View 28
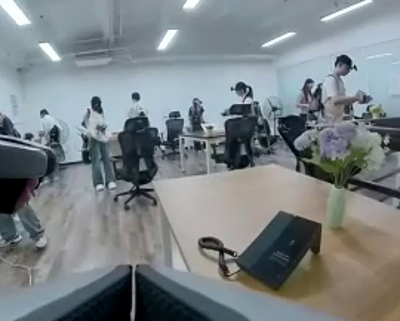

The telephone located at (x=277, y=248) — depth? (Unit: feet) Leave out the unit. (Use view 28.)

1.7

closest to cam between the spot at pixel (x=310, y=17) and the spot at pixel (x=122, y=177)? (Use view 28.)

spot at pixel (x=122, y=177)

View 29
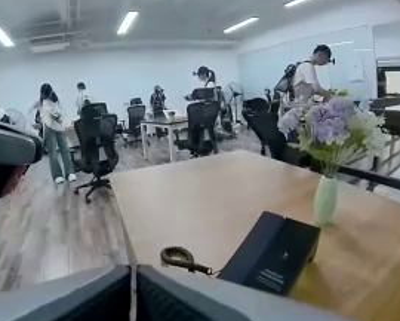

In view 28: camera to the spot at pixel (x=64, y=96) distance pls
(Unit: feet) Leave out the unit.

15.0

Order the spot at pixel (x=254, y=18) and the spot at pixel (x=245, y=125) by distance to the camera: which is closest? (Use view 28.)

spot at pixel (x=245, y=125)

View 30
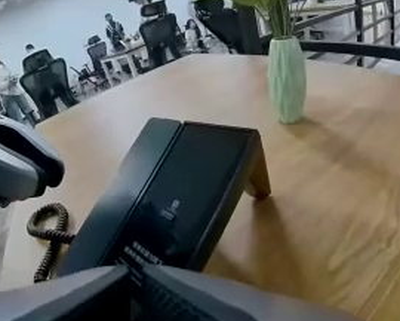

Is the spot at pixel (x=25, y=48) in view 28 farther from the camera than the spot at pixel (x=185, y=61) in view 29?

No

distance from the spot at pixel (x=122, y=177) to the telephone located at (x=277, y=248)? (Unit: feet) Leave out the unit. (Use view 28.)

8.1

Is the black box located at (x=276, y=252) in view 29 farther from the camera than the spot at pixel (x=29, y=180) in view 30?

Yes

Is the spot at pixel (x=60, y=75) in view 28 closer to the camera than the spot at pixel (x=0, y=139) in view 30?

No

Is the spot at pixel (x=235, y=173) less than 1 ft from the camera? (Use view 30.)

Yes

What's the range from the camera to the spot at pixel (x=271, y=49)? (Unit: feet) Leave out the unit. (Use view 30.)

1.0

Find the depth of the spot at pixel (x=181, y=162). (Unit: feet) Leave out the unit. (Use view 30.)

0.6

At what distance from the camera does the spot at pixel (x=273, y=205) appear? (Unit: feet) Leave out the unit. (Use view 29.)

2.3

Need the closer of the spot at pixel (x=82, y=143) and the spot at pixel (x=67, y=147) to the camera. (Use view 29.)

spot at pixel (x=82, y=143)

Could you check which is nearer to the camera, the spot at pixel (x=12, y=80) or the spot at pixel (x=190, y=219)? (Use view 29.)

spot at pixel (x=190, y=219)

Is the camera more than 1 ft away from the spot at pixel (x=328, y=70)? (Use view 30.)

Yes

